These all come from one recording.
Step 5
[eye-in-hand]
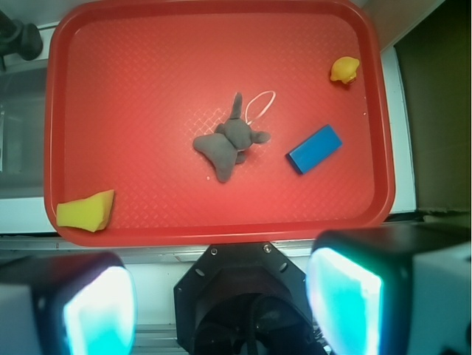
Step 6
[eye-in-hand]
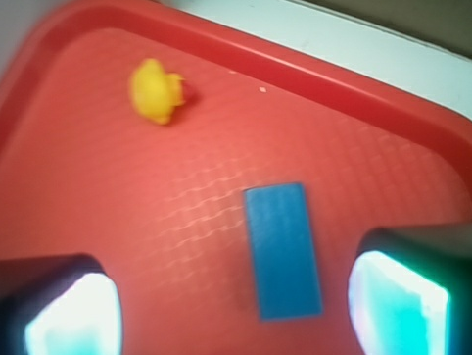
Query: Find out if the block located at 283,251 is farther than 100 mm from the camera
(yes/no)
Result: yes
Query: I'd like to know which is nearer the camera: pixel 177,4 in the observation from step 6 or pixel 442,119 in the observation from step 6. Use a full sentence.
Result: Between pixel 177,4 in the observation from step 6 and pixel 442,119 in the observation from step 6, the one more in the foreground is pixel 442,119 in the observation from step 6.
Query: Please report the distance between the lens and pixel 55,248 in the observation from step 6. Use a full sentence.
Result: The distance between the camera and pixel 55,248 in the observation from step 6 comes out to 184 mm.
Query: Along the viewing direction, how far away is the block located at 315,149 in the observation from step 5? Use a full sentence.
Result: The camera is separated from the block located at 315,149 in the observation from step 5 by 278 mm.
